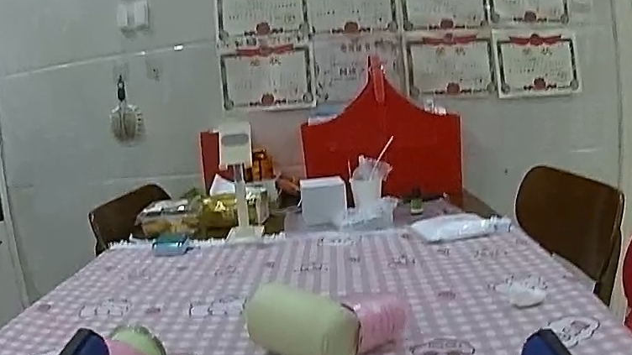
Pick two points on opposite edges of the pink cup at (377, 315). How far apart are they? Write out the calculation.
Physical size ~ 5.6 cm
Edge pixels: (371, 294), (386, 343)
Size in pixels = sqrt((386 - 371)**2 + (343 - 294)**2) = 51 px
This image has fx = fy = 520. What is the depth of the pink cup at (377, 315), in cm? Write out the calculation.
Distance from the camera = focal length * physical size / size in pixels = 520 * 5.6 / 51 = 57.1 cm
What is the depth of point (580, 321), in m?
0.546
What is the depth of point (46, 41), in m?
1.511
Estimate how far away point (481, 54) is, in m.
1.450
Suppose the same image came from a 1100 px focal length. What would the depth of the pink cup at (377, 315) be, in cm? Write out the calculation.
Distance from the camera = focal length * physical size / size in pixels = 1100 * 5.6 / 51 = 120.8 cm
